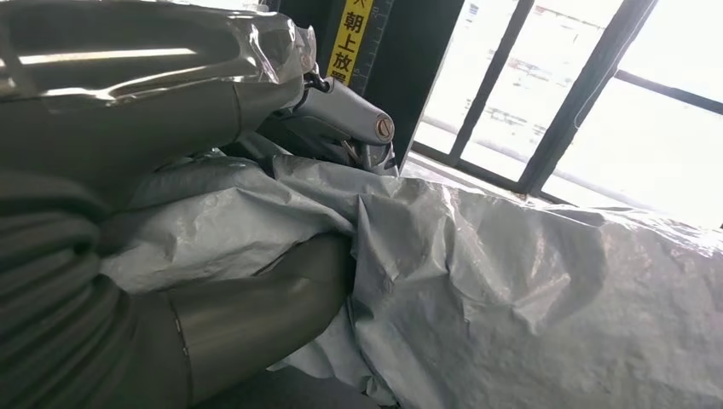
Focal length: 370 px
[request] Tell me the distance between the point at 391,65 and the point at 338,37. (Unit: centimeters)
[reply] 5 cm
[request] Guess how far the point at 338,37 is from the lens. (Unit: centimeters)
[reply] 33 cm
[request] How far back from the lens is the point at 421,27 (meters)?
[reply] 0.30 m
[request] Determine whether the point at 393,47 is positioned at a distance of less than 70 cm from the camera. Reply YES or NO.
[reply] YES
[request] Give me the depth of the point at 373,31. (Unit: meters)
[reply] 0.31 m
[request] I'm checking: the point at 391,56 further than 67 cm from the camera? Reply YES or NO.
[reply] NO
